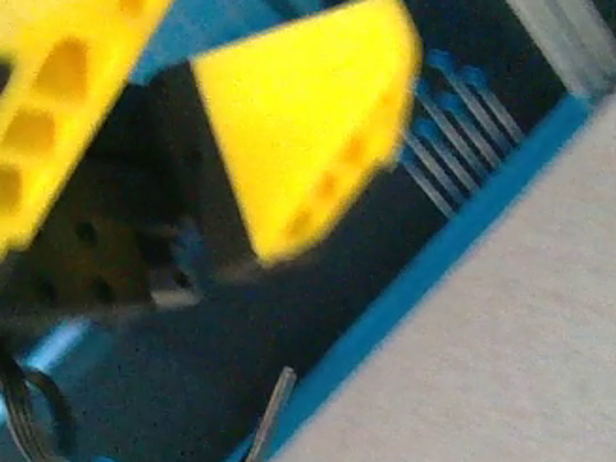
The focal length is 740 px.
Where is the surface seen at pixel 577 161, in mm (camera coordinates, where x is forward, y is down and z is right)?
(726, -62, 245)

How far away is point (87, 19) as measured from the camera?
104 mm

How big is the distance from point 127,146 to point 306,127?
1.98 inches

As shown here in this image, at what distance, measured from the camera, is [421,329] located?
685 millimetres

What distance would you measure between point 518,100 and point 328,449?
426 mm

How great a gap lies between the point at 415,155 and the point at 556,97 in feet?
0.58

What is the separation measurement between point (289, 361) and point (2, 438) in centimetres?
29.4

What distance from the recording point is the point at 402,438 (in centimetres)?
59.1

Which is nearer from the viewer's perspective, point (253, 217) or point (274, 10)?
point (253, 217)

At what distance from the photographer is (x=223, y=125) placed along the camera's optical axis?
191 mm

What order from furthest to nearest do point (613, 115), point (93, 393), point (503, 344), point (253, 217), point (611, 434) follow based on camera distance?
1. point (613, 115)
2. point (93, 393)
3. point (503, 344)
4. point (611, 434)
5. point (253, 217)

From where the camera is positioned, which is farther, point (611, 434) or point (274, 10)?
point (274, 10)

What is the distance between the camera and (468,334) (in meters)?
0.64

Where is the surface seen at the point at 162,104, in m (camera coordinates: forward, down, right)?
(0.204, -0.035, -0.040)

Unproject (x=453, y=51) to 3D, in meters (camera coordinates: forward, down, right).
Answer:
(0.788, -0.179, 0.143)

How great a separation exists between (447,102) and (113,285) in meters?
0.67

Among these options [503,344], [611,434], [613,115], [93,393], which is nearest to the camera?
[611,434]

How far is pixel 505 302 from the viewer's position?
0.64 m

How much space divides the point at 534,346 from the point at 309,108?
1.475 feet

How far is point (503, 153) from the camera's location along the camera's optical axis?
2.717 ft

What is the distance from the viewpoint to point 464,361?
0.61 m

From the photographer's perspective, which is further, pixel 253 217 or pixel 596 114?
pixel 596 114

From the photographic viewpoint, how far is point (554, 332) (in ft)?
1.88
